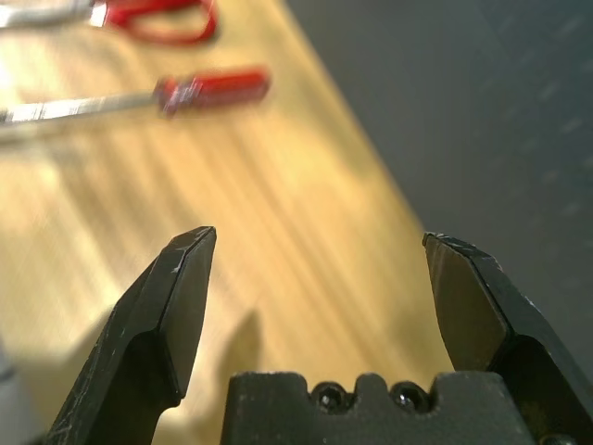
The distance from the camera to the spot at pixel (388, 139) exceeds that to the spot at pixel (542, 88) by 3.6 in.
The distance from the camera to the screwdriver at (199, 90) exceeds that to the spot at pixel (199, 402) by 2.5 in.
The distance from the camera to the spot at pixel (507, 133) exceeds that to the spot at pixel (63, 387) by 2.9 in.
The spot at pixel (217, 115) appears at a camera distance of 10.4 in.
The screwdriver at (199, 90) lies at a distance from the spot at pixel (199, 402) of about 7.7 in.
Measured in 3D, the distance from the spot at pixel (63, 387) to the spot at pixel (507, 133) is 11.5 in.
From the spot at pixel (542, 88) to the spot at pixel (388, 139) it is 4.5 in.
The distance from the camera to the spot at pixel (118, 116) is 9.1 in.
